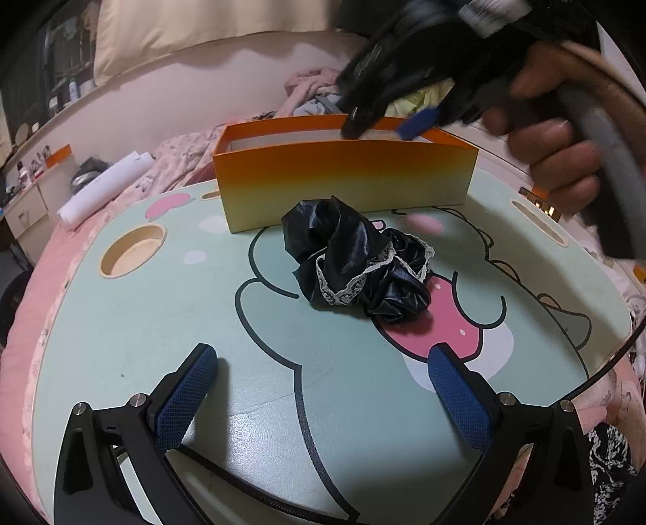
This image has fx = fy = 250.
What's the z-distance of the spot at pixel [372, 220] from the camera?
(A) 78 mm (B) 126 mm (C) 204 mm (D) 329 mm
-> (C) 204 mm
What's the depth of the spot at pixel [485, 137] in this frame?
(A) 379 mm (B) 208 mm (C) 691 mm (D) 1258 mm
-> (C) 691 mm
Given the spot at pixel [311, 172] and the spot at pixel [194, 223], return the one closer to the camera.
(A) the spot at pixel [194, 223] (B) the spot at pixel [311, 172]
-> (B) the spot at pixel [311, 172]
Quick one: depth of the spot at pixel [436, 439]?
(A) 39 mm (B) 376 mm (C) 176 mm (D) 83 mm
-> (D) 83 mm
Measure the straight-line distance from the spot at pixel [194, 223] to the spot at pixel [150, 112].
(A) 2234 mm (B) 1310 mm
-> (B) 1310 mm
What is the depth value of the spot at pixel [150, 112]?
(A) 863 mm (B) 1458 mm
-> (A) 863 mm
distance from camera to the spot at pixel [273, 411]?
(A) 95 mm (B) 187 mm (C) 48 mm (D) 366 mm
-> (A) 95 mm
Let me check the distance from the spot at pixel [485, 137] to the spot at pixel [311, 172].
(A) 93 mm (B) 431 mm (C) 200 mm (D) 930 mm
-> (D) 930 mm
